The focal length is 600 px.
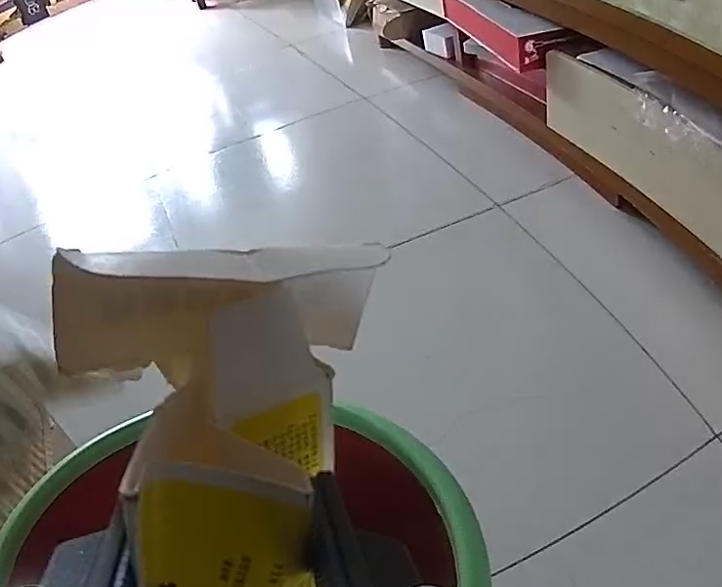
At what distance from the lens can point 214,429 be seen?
10.2cm

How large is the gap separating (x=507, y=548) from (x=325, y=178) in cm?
87.1

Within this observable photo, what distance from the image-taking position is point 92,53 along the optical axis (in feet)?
8.14

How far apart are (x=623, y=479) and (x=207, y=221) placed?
94.1 cm

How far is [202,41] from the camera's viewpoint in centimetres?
220.7

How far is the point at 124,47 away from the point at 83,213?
57.15 inches

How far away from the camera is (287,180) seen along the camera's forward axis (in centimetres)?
130.8

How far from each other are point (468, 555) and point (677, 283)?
2.822 ft

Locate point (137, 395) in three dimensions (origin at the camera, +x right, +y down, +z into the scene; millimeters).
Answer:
(-353, 161, 901)

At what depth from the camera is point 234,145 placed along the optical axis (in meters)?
1.49

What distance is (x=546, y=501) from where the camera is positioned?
0.70m

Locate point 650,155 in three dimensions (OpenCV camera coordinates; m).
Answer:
(0.495, -0.232, 0.915)

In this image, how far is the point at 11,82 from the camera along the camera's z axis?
2.48 meters

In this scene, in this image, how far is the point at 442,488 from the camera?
26.9cm

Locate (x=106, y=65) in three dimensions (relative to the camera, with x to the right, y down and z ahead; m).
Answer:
(-1.031, -0.991, 2.261)

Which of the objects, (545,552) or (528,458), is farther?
(528,458)

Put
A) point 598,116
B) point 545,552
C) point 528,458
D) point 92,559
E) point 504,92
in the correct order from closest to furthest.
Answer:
point 92,559 → point 545,552 → point 528,458 → point 598,116 → point 504,92

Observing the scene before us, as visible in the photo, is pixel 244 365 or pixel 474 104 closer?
pixel 244 365

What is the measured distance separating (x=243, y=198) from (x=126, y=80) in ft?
3.77

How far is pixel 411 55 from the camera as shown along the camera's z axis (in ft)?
5.72

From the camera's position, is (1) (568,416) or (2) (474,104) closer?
(1) (568,416)

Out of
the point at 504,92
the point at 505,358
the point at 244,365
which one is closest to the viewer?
the point at 244,365

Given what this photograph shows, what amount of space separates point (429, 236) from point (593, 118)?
15.10 inches
